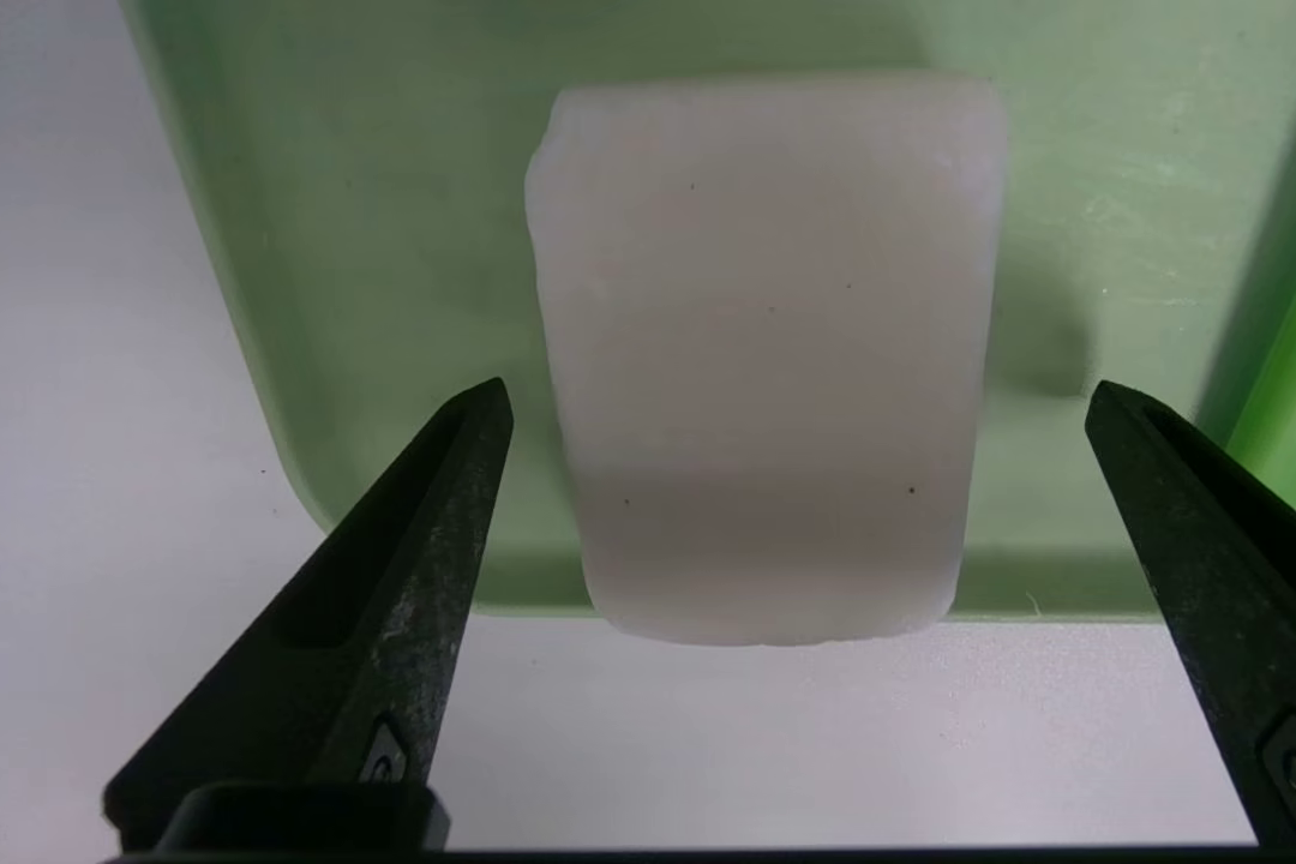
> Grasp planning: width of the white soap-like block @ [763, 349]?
~5.9 cm
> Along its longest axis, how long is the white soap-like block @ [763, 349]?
~8.3 cm
